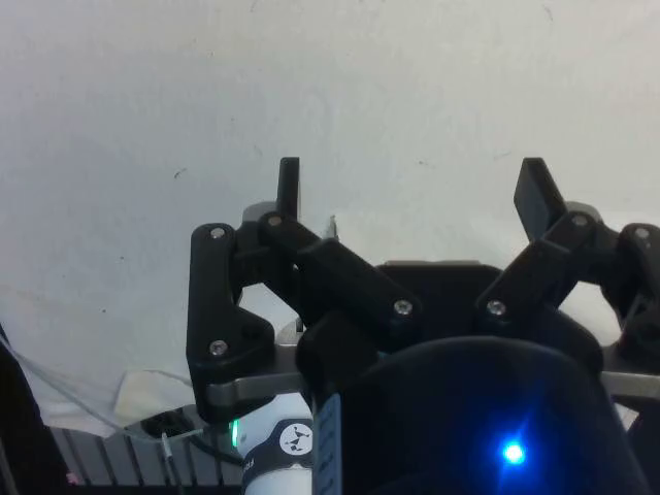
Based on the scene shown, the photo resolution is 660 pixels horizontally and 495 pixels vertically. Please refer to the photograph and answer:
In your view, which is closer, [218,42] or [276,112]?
[218,42]

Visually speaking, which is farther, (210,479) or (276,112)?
(210,479)

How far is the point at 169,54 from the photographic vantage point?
1.679ft

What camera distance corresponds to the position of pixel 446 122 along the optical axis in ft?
1.825

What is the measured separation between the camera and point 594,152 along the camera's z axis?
0.578m

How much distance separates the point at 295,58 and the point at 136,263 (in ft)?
0.930

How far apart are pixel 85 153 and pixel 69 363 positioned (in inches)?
12.15

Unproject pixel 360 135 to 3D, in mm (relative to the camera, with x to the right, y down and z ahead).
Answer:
(26, -111, 564)

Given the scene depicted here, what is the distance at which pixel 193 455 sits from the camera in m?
0.899

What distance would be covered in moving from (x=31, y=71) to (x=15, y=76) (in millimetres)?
15

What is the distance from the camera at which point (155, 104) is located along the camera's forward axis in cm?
54.1

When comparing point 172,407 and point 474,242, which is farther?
point 172,407

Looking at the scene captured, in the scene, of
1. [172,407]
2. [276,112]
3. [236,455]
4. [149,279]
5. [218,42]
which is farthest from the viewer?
[236,455]

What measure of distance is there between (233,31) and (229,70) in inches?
1.30

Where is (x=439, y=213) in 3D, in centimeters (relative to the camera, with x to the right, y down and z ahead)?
(10.7, -4.4, 62.3)

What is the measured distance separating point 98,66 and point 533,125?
37.5cm

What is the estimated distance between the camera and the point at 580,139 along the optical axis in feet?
1.869

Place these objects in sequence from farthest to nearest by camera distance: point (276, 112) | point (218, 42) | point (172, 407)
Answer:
point (172, 407) → point (276, 112) → point (218, 42)

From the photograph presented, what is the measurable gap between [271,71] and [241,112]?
4.7 cm

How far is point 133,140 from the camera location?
0.564 m

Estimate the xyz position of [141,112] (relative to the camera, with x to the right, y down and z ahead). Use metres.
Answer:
(-0.164, -0.126, 0.546)

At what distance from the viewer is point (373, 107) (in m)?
0.545

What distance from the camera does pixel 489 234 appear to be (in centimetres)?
64.1
